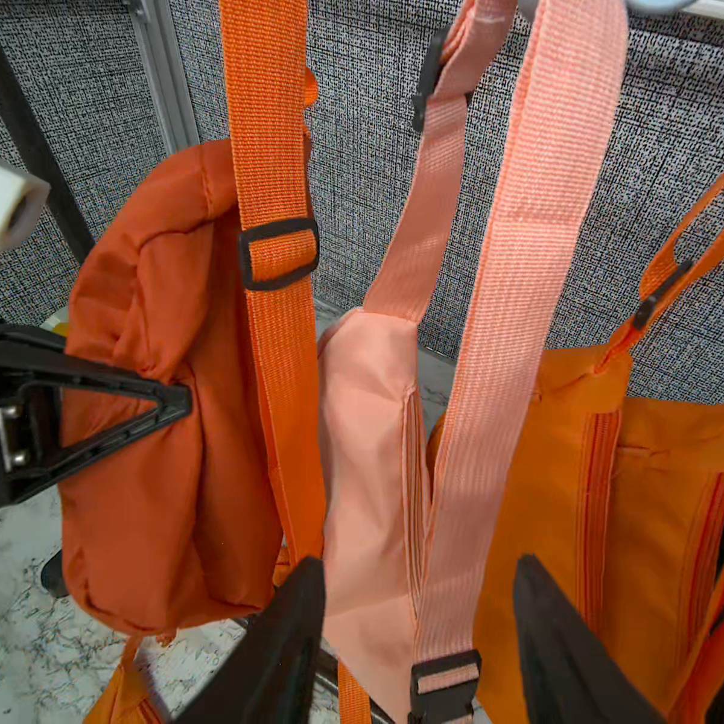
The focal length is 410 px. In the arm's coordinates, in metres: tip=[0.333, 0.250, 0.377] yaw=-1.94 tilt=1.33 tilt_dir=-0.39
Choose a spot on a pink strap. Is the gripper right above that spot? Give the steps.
Pink strap: at (566, 94)
Where the gripper would land: (393, 710)
Error right in the image ≈ 0.029 m
Error up in the image ≈ 0.088 m
Image right, in the arm's axes = (cos(yaw), sin(yaw)) = (cos(-1.94), sin(-1.94)) = (-0.361, -0.933)
Image up, in the arm's axes = (-sin(yaw), cos(yaw)) = (0.933, -0.361)
Move = error right × image right + error up × image up = 0.029 × (-0.361, -0.933) + 0.088 × (0.933, -0.361) = (0.072, -0.059) m
Target = tip + move = (0.333, 0.250) + (0.072, -0.059) = (0.405, 0.191) m
Length of the move = √(0.072² + (-0.059)²) = 0.093 m
Lined up (within 0.02 m)? 0.093 ≥ 0.02, so no
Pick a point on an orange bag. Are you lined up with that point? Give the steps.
Orange bag: at (623, 471)
Where the gripper would land: (393, 710)
Error right in the image ≈ 0.122 m
Error up in the image ≈ 0.097 m
Image right, in the arm's axes = (cos(yaw), sin(yaw)) = (cos(-1.94), sin(-1.94)) = (-0.361, -0.933)
Image up, in the arm's axes = (-sin(yaw), cos(yaw)) = (0.933, -0.361)
Move = error right × image right + error up × image up = 0.122 × (-0.361, -0.933) + 0.097 × (0.933, -0.361) = (0.046, -0.149) m
Target = tip + move = (0.333, 0.250) + (0.046, -0.149) = (0.379, 0.101) m
Length of the move = √(0.046² + (-0.149)²) = 0.156 m
Lined up (within 0.02 m)? 0.156 ≥ 0.02, so no
